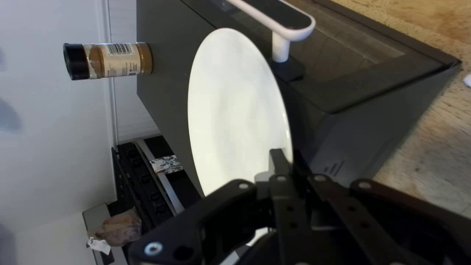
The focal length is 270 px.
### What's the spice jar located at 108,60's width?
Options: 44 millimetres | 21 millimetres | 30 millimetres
44 millimetres

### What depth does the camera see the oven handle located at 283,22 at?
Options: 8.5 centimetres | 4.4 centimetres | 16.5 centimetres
16.5 centimetres

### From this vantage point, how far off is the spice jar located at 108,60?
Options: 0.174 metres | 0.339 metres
0.339 metres

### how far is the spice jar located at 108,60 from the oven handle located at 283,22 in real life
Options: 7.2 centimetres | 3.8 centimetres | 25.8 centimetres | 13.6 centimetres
25.8 centimetres

